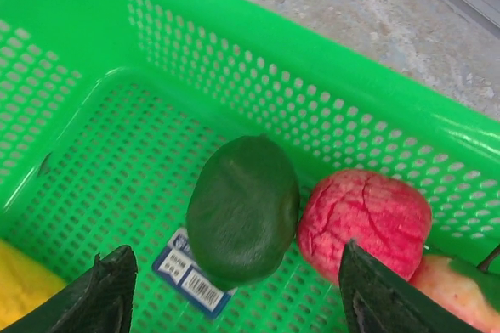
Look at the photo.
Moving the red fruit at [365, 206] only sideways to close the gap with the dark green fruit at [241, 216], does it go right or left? left
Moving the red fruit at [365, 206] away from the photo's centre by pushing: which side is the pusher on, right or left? left
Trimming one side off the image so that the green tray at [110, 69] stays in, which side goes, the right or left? right
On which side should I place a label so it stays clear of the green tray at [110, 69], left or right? right
